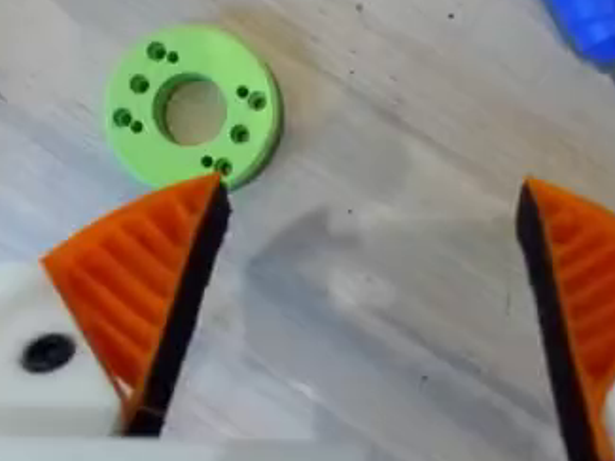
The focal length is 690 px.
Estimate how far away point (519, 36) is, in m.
0.376
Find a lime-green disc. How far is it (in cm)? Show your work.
Position in the image: (192, 51)
Edges: (106, 104), (281, 108)
Apparent size = sqrt((281 - 106)^2 + (108 - 104)^2) = 175 px
True size: about 8.9 cm
Distance = focal length * true size / apparent size = 690 * 8.9 / 175 = 35.1 cm
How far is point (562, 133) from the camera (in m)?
0.374
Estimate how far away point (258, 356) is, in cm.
36.7
